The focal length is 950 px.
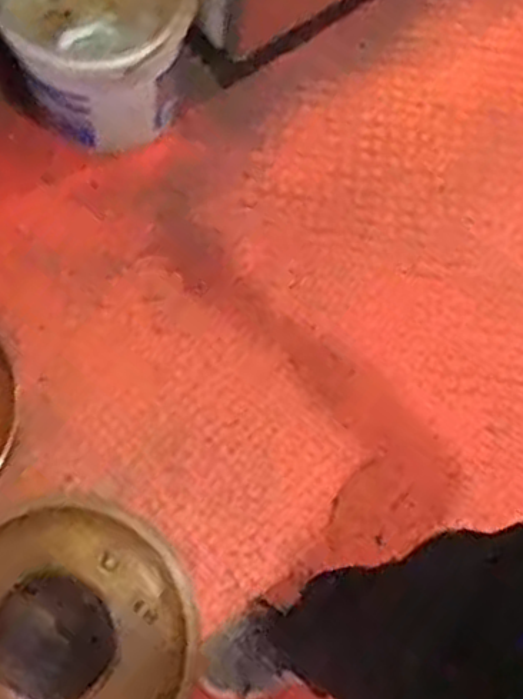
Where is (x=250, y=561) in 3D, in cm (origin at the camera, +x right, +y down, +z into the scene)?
(-1.9, 32.9, 154.9)

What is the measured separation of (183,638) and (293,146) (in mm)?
903

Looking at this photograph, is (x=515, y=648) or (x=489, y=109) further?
(x=489, y=109)

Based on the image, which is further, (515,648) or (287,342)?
(287,342)

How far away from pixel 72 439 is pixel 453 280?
0.71m

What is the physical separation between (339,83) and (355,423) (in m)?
0.66

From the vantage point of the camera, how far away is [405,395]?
1639 millimetres

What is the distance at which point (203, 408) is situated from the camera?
63.03 inches

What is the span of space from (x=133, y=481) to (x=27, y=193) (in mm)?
560

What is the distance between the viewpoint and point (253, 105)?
1793mm

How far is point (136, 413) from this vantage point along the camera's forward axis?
5.175 ft

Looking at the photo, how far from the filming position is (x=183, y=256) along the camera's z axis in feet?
5.61

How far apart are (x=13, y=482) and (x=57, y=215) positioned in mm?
491

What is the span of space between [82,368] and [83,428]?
10.1cm

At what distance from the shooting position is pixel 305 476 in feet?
5.23

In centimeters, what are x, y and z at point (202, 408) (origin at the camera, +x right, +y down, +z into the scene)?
(-10.0, 9.5, 160.1)

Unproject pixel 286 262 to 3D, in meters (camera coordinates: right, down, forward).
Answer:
(0.044, -0.157, 1.699)

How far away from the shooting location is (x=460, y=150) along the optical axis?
1.76 meters

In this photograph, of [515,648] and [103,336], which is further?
[103,336]

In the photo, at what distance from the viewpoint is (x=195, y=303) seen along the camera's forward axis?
5.499ft

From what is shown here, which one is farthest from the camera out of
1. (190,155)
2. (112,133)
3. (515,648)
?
(190,155)

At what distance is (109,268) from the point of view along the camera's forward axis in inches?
66.19

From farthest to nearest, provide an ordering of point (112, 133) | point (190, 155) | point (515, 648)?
point (190, 155)
point (112, 133)
point (515, 648)
